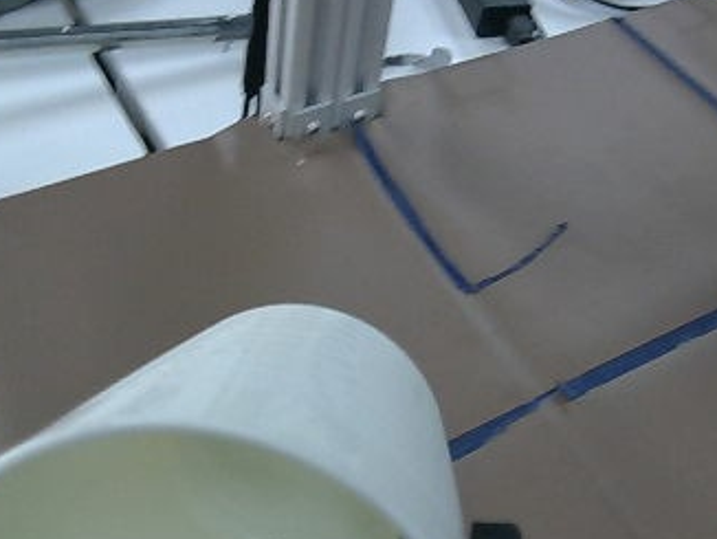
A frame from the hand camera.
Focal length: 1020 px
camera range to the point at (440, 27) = 87.9 cm
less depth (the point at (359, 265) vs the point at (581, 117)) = the point at (359, 265)
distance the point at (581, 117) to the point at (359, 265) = 22.4 cm
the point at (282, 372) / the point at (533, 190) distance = 49.4 cm
